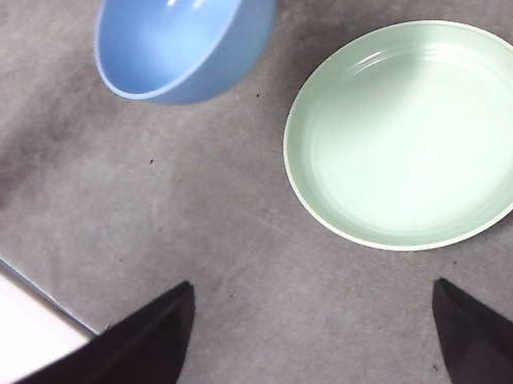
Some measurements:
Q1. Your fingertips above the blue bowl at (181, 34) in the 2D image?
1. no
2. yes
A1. 1. no

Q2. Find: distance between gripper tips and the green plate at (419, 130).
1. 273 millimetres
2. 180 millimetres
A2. 1. 273 millimetres

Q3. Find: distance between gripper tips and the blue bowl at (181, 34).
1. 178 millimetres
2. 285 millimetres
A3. 2. 285 millimetres

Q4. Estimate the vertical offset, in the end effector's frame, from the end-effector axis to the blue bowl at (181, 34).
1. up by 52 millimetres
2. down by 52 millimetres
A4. 1. up by 52 millimetres

